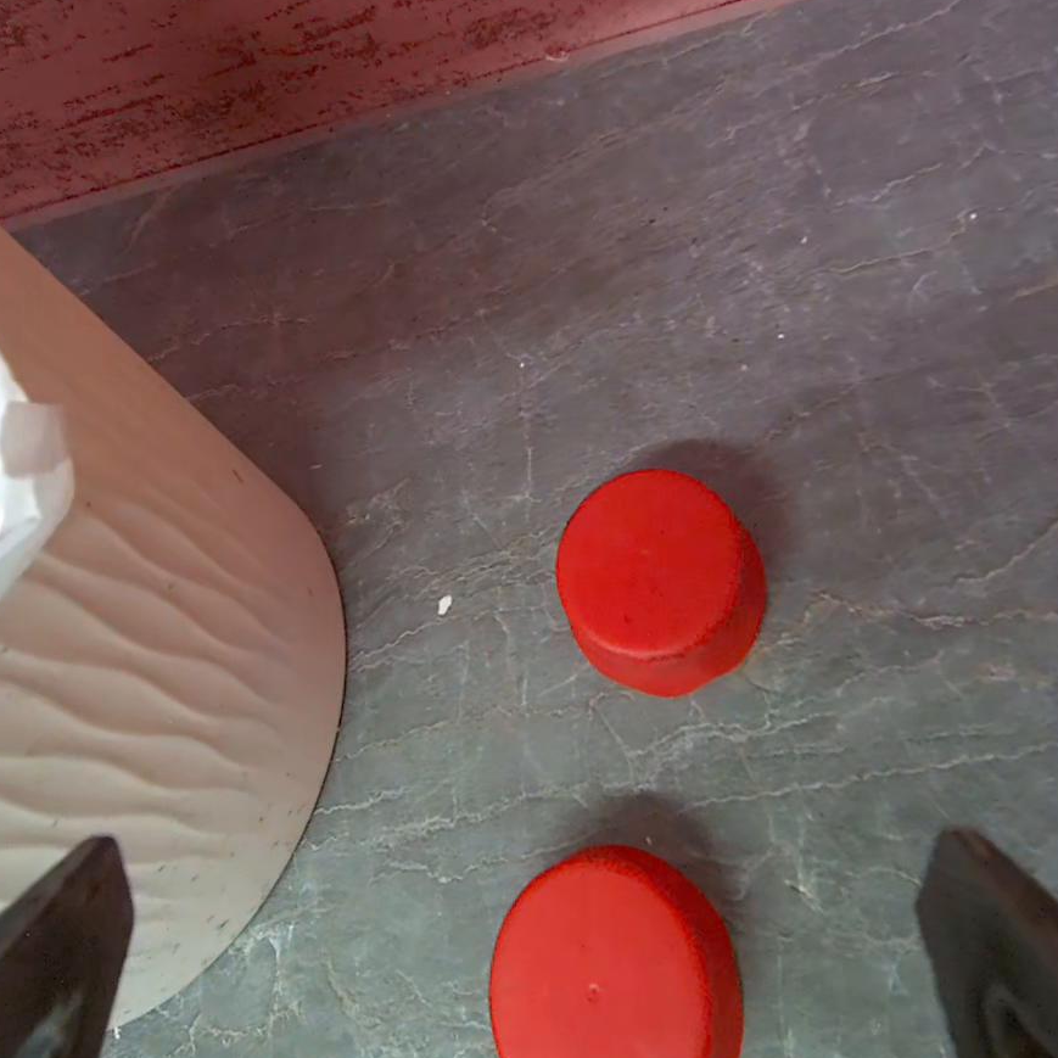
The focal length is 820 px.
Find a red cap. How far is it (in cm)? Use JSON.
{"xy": [656, 559], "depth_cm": 27.4}
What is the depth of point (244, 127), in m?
0.537
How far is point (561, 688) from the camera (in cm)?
29.7
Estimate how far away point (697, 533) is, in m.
0.273
